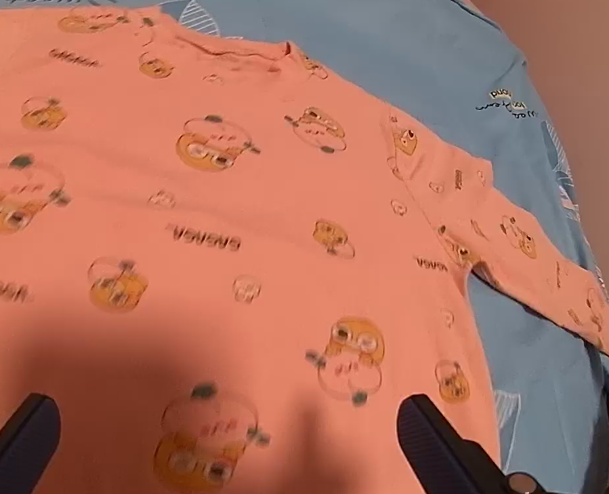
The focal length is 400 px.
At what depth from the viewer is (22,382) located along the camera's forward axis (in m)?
0.11

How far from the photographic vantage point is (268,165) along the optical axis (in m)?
0.23

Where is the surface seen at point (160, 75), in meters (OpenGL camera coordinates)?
(-0.084, 0.109, -0.222)

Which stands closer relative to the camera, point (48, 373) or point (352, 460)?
point (48, 373)

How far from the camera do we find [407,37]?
1.370ft

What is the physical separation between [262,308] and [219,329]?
0.02 meters

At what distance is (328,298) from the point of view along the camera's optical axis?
0.650 ft

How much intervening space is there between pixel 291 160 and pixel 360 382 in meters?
0.13

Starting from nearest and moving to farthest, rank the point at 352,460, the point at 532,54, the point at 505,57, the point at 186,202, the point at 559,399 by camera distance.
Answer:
the point at 352,460
the point at 186,202
the point at 559,399
the point at 505,57
the point at 532,54

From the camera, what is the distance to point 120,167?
0.18 metres

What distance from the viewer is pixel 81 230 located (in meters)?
0.15

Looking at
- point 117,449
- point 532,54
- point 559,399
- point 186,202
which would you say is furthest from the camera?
point 532,54

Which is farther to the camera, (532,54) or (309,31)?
(532,54)

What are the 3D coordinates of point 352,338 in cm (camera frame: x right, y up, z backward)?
(2.4, -4.4, -19.3)

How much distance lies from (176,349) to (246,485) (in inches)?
2.41

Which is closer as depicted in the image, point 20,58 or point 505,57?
point 20,58

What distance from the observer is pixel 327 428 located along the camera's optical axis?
6.43 inches

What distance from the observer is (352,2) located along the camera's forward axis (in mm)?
388

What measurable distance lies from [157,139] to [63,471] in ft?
0.55

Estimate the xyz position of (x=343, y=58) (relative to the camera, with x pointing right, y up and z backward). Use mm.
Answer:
(42, 175, -346)

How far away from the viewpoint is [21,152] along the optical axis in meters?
0.15

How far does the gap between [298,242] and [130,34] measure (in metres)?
0.18
